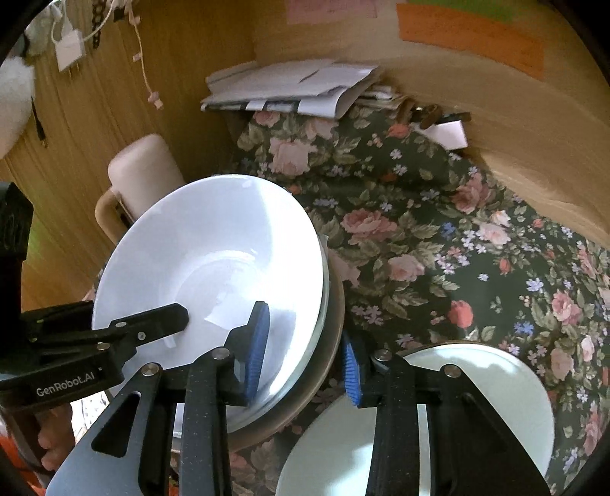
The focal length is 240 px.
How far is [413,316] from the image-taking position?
6.92 inches

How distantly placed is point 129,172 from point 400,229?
11.74 inches

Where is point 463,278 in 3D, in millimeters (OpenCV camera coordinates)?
(160, 25, 187)

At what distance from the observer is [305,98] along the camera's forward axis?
195 millimetres

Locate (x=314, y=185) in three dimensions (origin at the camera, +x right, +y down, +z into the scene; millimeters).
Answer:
(21, -89, 300)

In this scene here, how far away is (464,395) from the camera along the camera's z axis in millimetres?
52

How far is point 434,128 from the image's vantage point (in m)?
0.212

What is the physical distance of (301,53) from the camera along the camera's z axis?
28.3 cm

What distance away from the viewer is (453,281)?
188 millimetres

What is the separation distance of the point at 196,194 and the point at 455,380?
0.559ft

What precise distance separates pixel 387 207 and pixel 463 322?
0.519ft

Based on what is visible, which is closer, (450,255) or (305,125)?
(450,255)

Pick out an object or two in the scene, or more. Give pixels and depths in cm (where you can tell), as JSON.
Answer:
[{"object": "wooden panel", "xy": [534, 145]}, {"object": "dark floral cloth", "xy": [438, 237], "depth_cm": 22.1}]

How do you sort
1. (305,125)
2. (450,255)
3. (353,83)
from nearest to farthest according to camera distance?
(353,83) → (450,255) → (305,125)

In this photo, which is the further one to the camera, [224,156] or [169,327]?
[224,156]

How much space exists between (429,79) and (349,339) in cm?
33.8

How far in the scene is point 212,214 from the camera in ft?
0.496

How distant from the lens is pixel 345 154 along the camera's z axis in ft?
0.787
